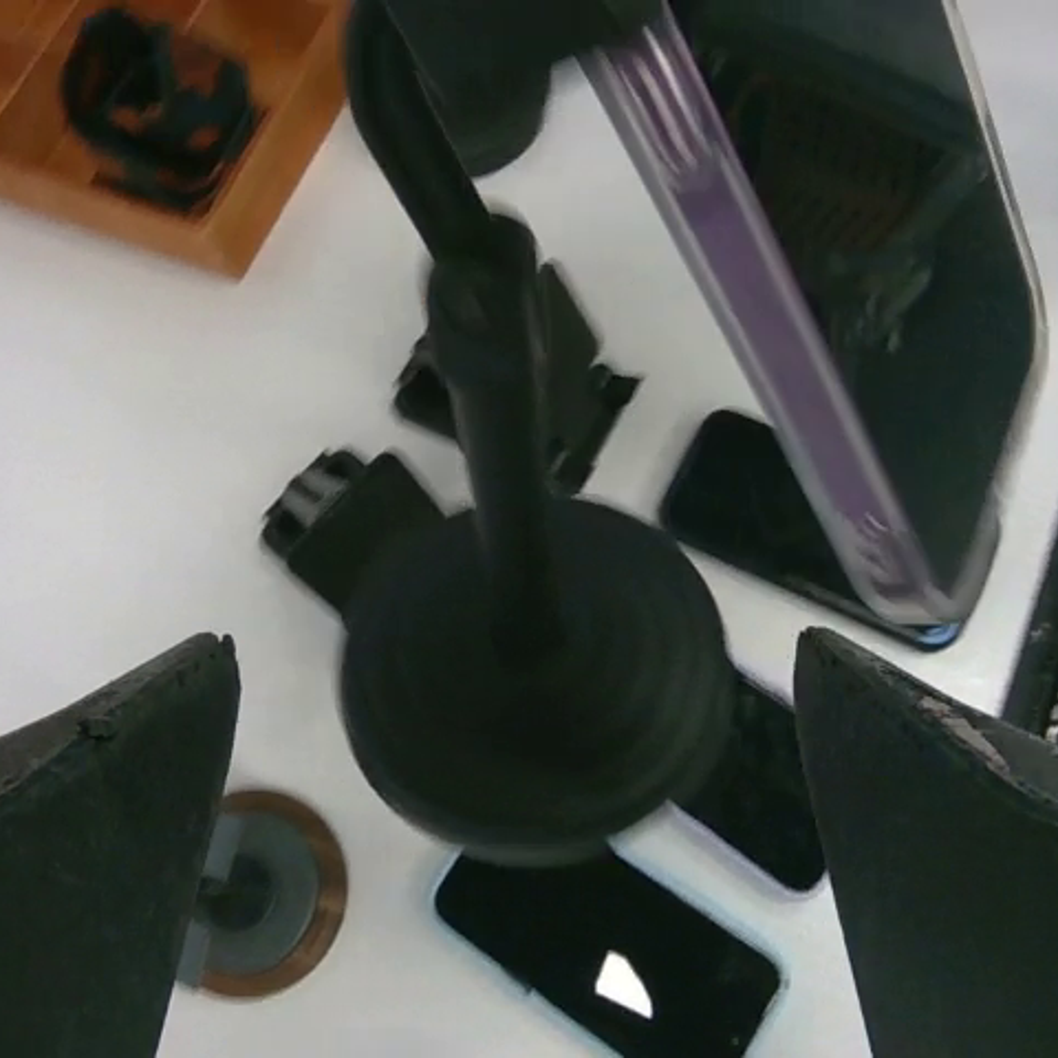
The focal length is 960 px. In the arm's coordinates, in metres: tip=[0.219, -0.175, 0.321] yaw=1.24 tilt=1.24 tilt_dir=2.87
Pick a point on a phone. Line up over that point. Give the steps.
Phone: pixel (622, 957)
Where the gripper would land: (634, 803)
Gap right in the picture: about -0.008 m
Gap up in the picture: about -0.064 m
Picture right, in the arm's axes = (cos(yaw), sin(yaw)) = (cos(1.24), sin(1.24)) = (0.325, 0.946)
Picture up, in the arm's axes = (-sin(yaw), cos(yaw)) = (-0.946, 0.325)
Move = gap right * picture right + gap up * picture up = -0.008 * (0.325, 0.946) + (-0.064) * (-0.946, 0.325) = (0.058, -0.028) m
Target = tip + move = (0.219, -0.175) + (0.058, -0.028) = (0.277, -0.203) m
Distance to move = sqrt(0.058^2 + (-0.028)^2) = 0.064 m
Lined up before the move (within 0.02 m)? 0.064 >= 0.02, so no
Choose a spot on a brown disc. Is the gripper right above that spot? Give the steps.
Brown disc: pixel (239, 986)
Where the gripper would land: (634, 803)
Gap right in the picture: about -0.180 m
Gap up in the picture: about -0.076 m
Picture right, in the arm's axes = (cos(yaw), sin(yaw)) = (cos(1.24), sin(1.24)) = (0.325, 0.946)
Picture up, in the arm's axes = (-sin(yaw), cos(yaw)) = (-0.946, 0.325)
Move = gap right * picture right + gap up * picture up = -0.180 * (0.325, 0.946) + (-0.076) * (-0.946, 0.325) = (0.013, -0.195) m
Target = tip + move = (0.219, -0.175) + (0.013, -0.195) = (0.232, -0.370) m
Distance to move = sqrt(0.013^2 + (-0.195)^2) = 0.195 m
Lined up (within 0.02 m)? 0.195 >= 0.02, so no
